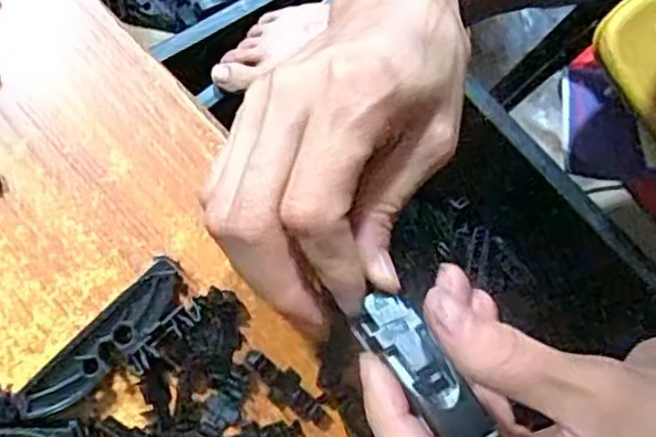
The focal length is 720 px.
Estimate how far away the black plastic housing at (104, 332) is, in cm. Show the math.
Opposite edges: (26, 420), (182, 273)
Physical size ≈ 8.1 cm
Apparent size = sqrt((182 - 26)^2 + (420 - 273)^2) = 214 px
Distance = focal length * physical size / apparent size = 720 * 8.1 / 214 = 27.3 cm
